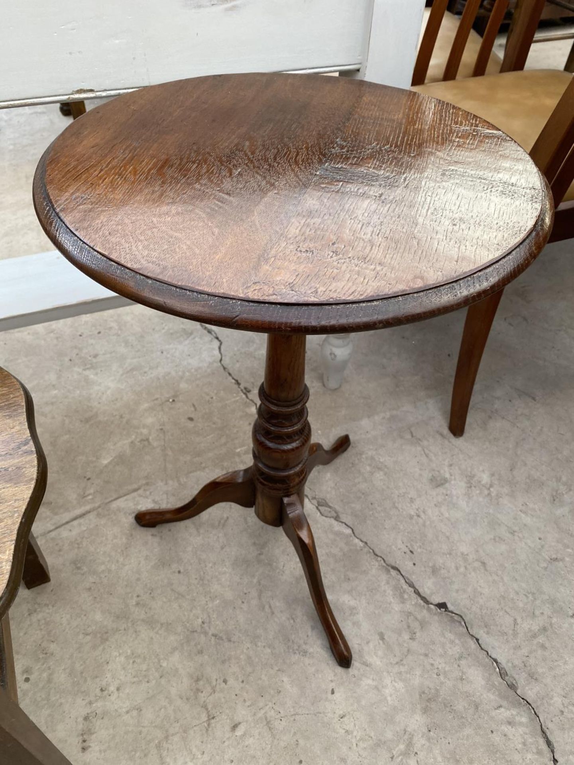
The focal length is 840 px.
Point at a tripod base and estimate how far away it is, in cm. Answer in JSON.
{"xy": [278, 473], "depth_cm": 100.7}
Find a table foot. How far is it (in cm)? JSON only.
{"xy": [312, 573], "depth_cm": 102.1}
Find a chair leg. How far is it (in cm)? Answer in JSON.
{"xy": [471, 359], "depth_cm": 121.8}
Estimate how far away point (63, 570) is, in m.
1.092
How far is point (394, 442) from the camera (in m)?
1.279
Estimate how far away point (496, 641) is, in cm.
104.5
